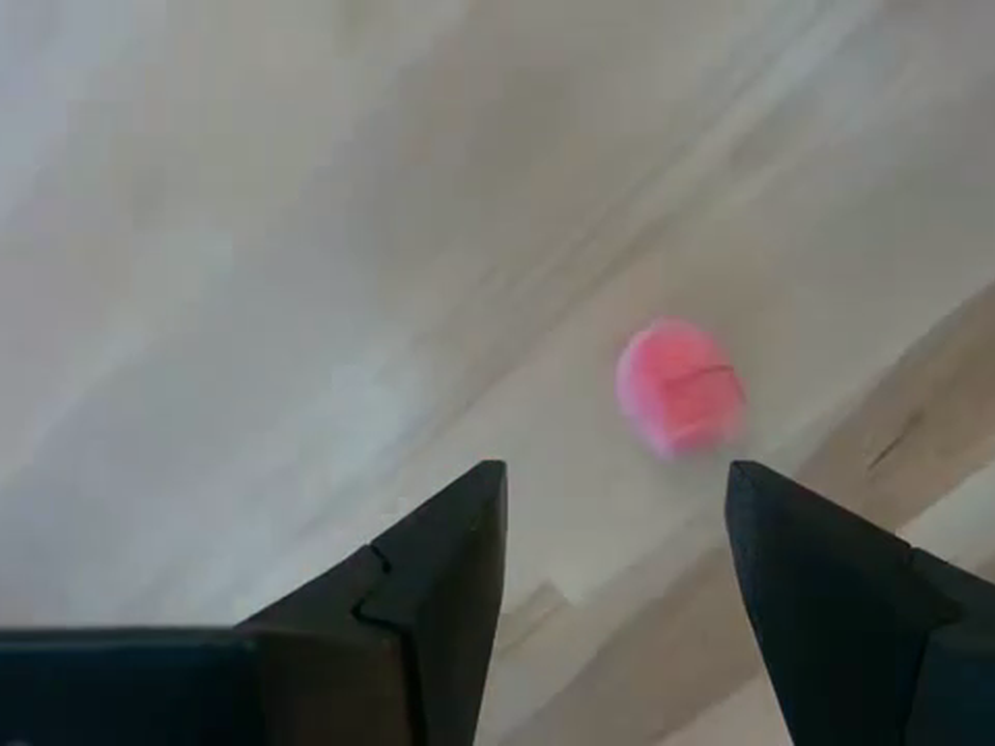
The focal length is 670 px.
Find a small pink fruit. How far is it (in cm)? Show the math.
Position in the image: (678, 388)
Endpoints: (630, 419), (727, 359)
Span in the image = √((727 − 630)² + (419 − 359)²) = 114 px
True span ≈ 3.2 cm
Distance from the camera = focal length × true span ÷ span in the image = 670 × 3.2 ÷ 114 = 18.8 cm
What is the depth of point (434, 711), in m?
0.07
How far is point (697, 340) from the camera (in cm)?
18.3
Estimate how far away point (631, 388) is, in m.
0.18
